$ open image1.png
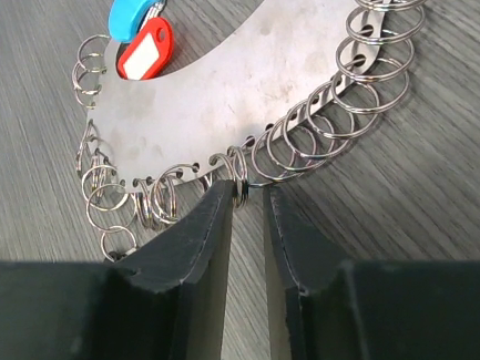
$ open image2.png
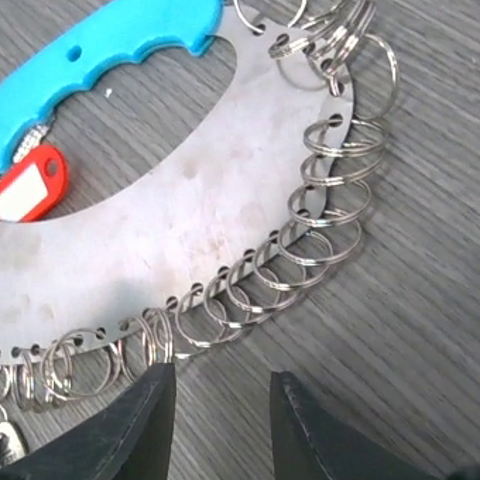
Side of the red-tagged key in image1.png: left.
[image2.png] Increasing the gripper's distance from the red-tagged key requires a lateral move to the right.
